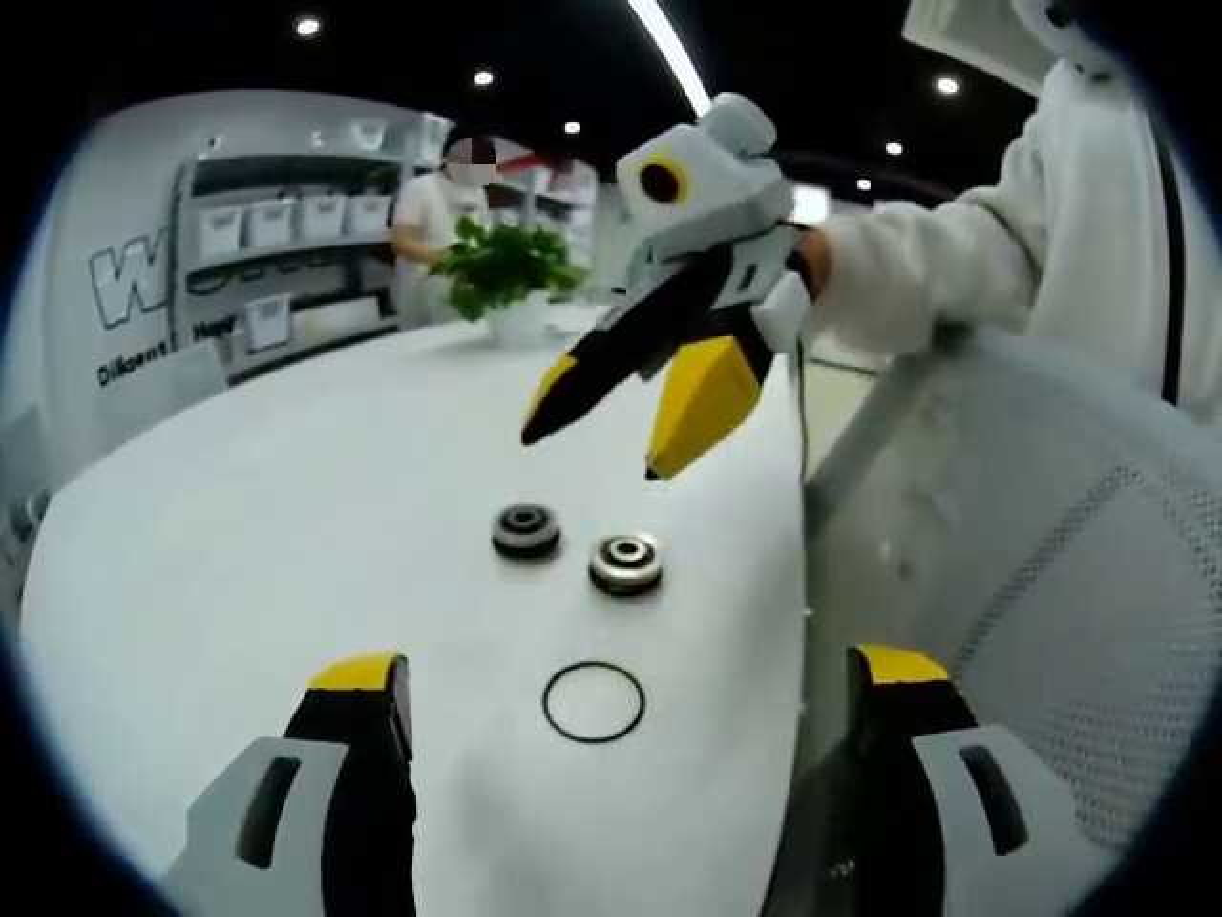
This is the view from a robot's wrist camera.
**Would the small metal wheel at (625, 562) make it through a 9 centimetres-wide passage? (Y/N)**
Y

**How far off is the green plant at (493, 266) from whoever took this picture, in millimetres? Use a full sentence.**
From the lens, the green plant at (493, 266) is about 744 millimetres away.

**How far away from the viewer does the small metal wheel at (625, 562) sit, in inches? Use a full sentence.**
In this image, the depth of the small metal wheel at (625, 562) is roughly 8.6 inches.

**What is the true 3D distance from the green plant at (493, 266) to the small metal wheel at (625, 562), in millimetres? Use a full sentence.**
Going straight from the green plant at (493, 266) to the small metal wheel at (625, 562) covers 760 millimetres.

